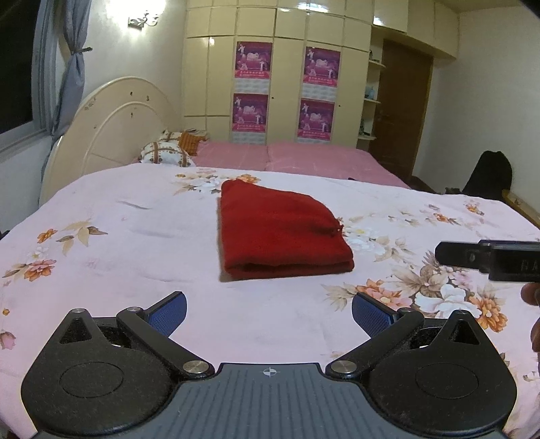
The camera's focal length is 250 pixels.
Between pixel x=304, y=68 and pixel x=374, y=87, the nearer to the camera turns out to be pixel x=304, y=68.
Seen from the camera, pixel x=440, y=181 lies further off than pixel x=210, y=290 by about two hundred fifty centimetres.
Compared with pixel x=126, y=233, pixel x=330, y=89 is farther from the lens by one hundred ninety-eight centimetres.
In this image, the depth of pixel x=416, y=168 is roughly three hundred forty-two centimetres.
In the real scene, pixel x=416, y=168 and pixel x=210, y=290 are separated by four hundred seven centimetres, point to point.
